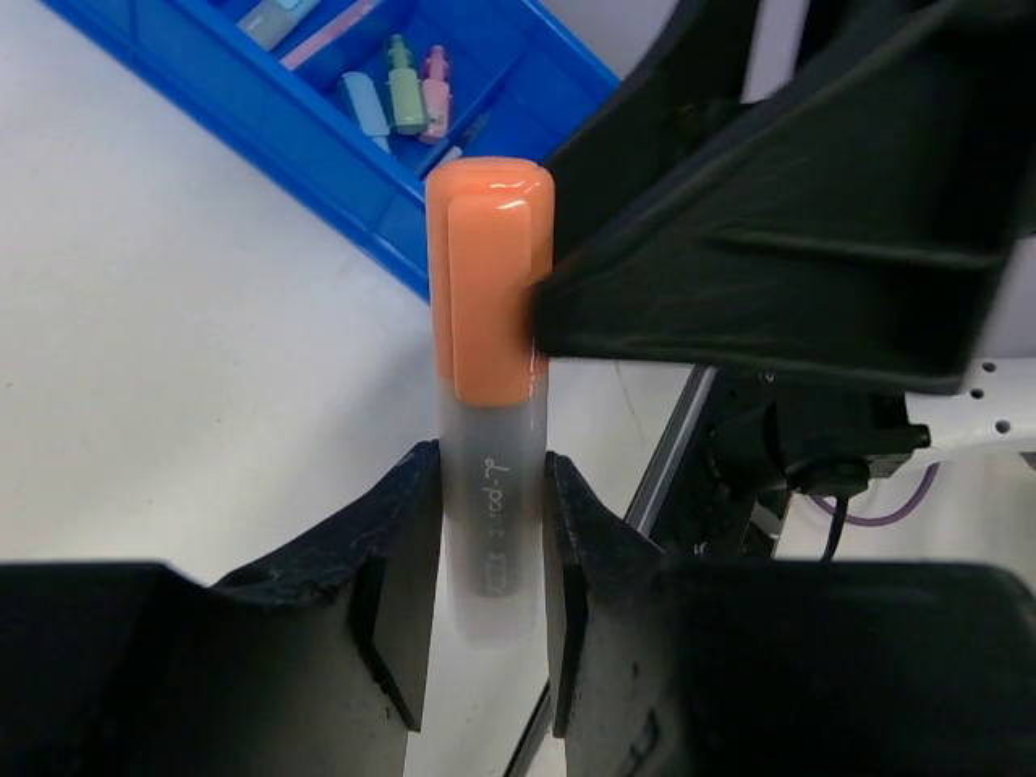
Question: The orange-capped marker — how wide is it in reality (cm)?
Answer: 2 centimetres.

Question: Where along the depth axis is the orange-capped marker, counting from the camera (cm)?
Answer: 11 centimetres.

